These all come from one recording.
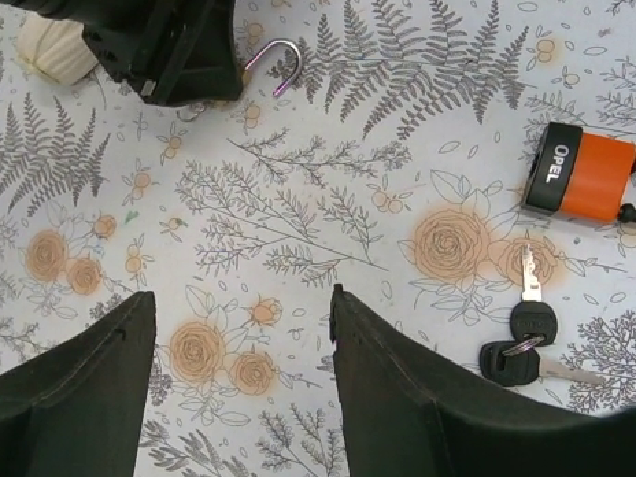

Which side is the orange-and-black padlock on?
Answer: Right
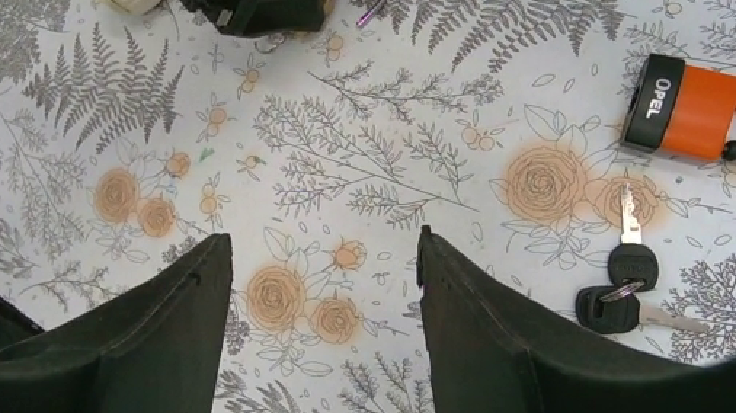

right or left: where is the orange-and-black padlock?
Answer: Right
